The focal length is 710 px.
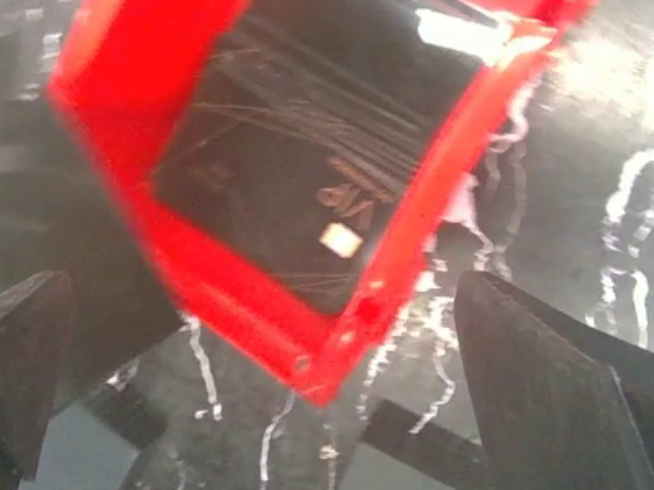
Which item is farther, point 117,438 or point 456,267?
point 117,438

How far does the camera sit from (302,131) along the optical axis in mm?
258

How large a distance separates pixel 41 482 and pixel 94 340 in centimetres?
16.0

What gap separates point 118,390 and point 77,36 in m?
0.166

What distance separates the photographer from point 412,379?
278mm

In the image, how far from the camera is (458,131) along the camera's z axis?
180 millimetres

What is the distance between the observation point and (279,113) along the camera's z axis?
0.259m

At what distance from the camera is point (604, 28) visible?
0.786ft

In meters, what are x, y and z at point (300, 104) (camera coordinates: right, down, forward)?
(-0.010, -0.052, 0.259)

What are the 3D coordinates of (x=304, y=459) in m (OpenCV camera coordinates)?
(-0.010, 0.087, 0.295)

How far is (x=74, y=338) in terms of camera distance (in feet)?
0.569

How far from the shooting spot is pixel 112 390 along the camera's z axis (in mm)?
308

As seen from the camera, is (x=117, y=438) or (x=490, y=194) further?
(x=117, y=438)

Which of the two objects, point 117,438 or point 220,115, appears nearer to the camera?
point 220,115

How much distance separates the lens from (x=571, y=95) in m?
0.246

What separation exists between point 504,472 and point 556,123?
0.155 metres

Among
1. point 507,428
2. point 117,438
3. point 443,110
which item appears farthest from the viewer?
point 117,438

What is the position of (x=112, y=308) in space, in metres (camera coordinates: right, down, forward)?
(-0.054, 0.016, 0.176)

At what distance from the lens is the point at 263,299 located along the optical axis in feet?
0.846

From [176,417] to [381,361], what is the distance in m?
0.095

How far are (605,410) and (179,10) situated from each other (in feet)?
0.621

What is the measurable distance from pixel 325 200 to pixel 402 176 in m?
0.029

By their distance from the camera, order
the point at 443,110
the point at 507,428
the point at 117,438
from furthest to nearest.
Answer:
the point at 117,438 → the point at 443,110 → the point at 507,428
